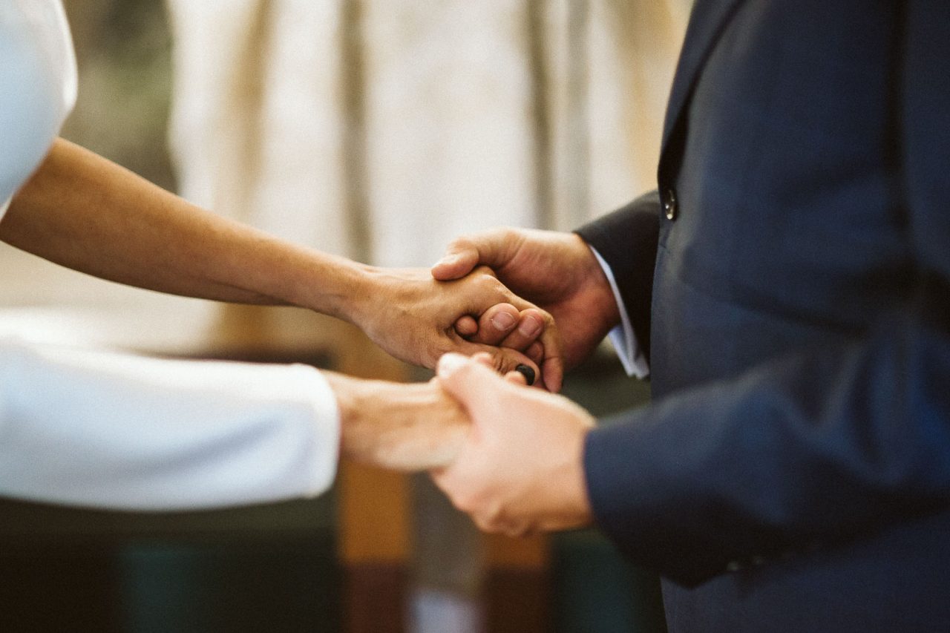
i need the depth for the white shirt cuff
Answer: 994 millimeters
From where the camera stands, is the spot at column 949, row 281 or the suit sleeve at column 631, row 256 closer?
Answer: the spot at column 949, row 281
Which is closer: the spot at column 286, row 57, the spot at column 862, row 189?
Answer: the spot at column 862, row 189
Depth reading at the spot at column 487, row 162?
Answer: 1209 millimeters
Tell me how far it is between the spot at column 286, row 57 and the suit sleeve at column 631, row 256.
Answer: 409 millimeters
Now find how far the white shirt cuff at column 623, row 330 is from the spot at column 949, row 281.
Answer: 347 millimeters
